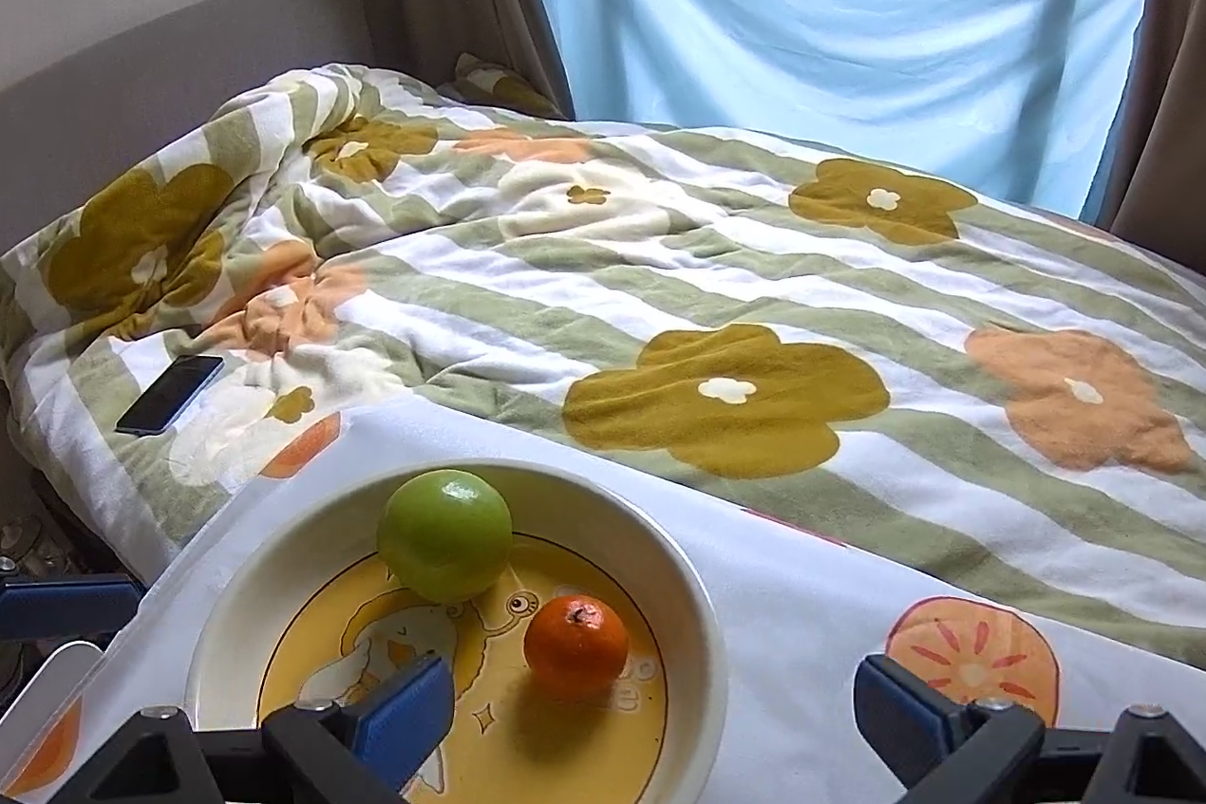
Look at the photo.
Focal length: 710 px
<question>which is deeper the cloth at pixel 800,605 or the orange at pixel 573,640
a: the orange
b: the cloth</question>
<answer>b</answer>
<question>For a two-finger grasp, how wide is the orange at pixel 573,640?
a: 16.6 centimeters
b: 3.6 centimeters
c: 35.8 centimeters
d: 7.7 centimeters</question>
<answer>b</answer>
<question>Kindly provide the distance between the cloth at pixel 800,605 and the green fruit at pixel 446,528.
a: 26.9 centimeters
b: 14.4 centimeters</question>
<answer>b</answer>
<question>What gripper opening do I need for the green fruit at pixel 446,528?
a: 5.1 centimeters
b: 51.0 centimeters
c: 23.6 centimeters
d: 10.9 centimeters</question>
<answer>a</answer>
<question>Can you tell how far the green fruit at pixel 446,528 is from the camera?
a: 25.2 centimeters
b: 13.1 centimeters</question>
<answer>a</answer>
